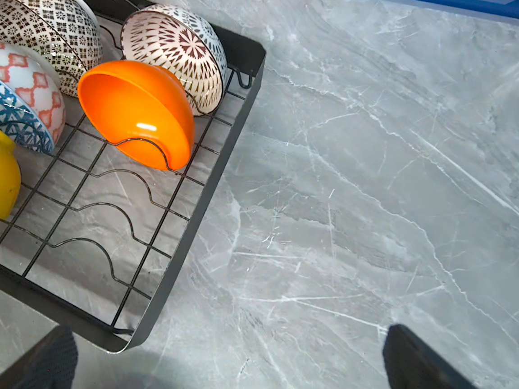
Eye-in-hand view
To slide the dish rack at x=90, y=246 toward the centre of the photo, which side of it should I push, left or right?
left
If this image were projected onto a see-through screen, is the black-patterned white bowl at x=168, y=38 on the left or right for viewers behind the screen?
right
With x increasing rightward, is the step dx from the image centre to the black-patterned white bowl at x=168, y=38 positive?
no
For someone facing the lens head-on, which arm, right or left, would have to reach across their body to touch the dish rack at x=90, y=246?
left
